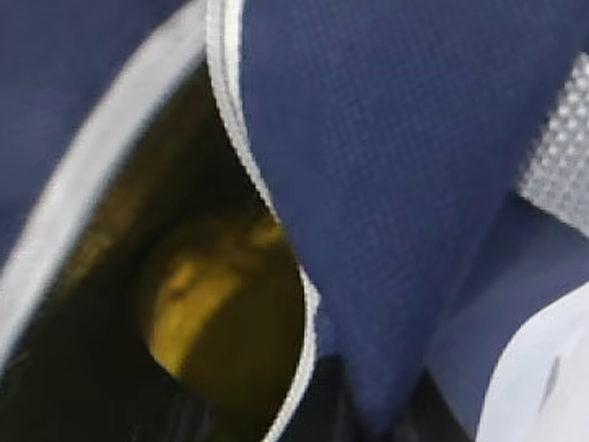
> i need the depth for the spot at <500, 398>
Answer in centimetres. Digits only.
31.6
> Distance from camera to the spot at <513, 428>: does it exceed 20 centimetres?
Yes
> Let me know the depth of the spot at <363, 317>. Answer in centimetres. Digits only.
10.2
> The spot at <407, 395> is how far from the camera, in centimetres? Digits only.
9.9
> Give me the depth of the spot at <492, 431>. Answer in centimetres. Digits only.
31.8
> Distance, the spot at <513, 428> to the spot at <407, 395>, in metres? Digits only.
0.238
